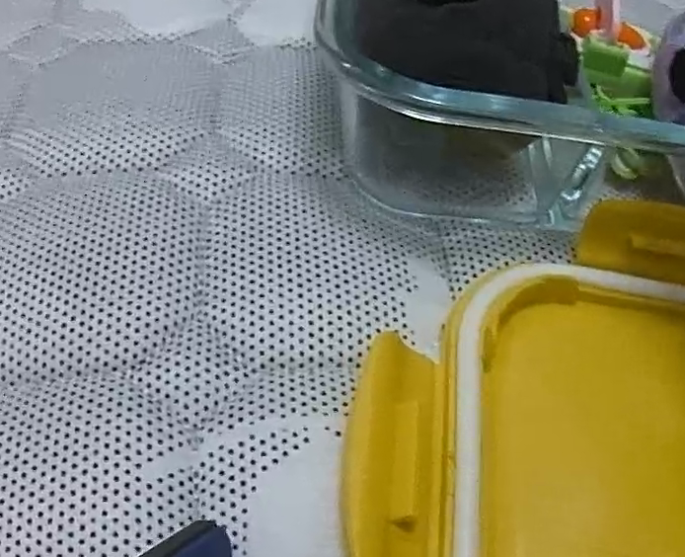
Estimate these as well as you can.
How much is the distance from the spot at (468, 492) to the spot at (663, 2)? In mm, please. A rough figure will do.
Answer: 292
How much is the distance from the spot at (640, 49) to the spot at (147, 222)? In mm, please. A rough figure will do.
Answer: 187
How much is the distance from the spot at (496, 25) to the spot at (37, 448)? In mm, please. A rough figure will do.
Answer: 162
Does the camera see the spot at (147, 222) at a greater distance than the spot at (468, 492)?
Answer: yes
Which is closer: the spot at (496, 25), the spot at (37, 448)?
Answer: spot at (37, 448)
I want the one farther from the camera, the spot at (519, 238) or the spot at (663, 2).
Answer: spot at (663, 2)
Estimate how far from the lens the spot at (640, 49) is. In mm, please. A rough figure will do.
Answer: 255
